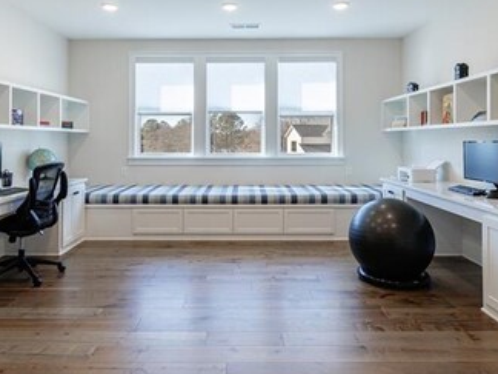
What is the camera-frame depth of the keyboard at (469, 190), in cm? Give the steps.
Edge pixels: (449, 186), (486, 194)
Real size across the view ≈ 33.6 cm
Size in the image = √((486 - 449)² + (194 - 186)²) = 38 px
Focal length ≈ 410 px
Depth = focal length · real size / size in the image = 410 · 33.6 / 38 = 362.5 cm
